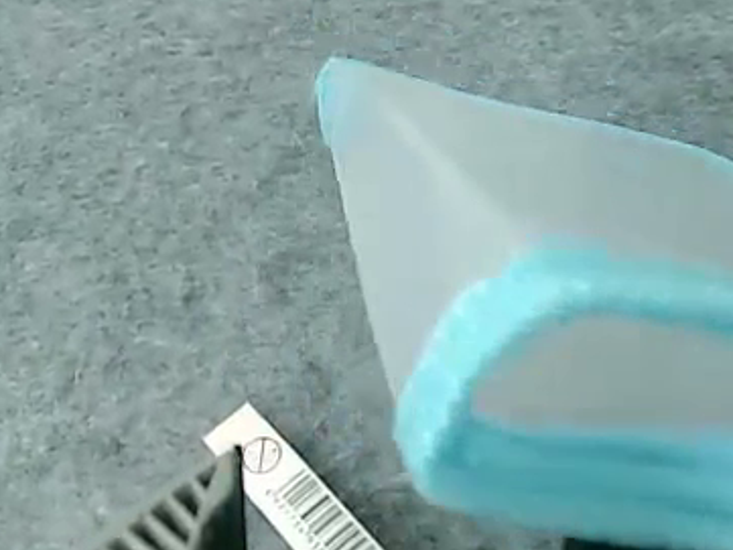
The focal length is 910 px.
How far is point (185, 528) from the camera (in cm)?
10.8
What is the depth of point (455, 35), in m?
0.359
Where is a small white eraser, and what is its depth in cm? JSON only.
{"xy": [303, 512], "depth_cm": 23.0}
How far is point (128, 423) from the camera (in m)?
0.269
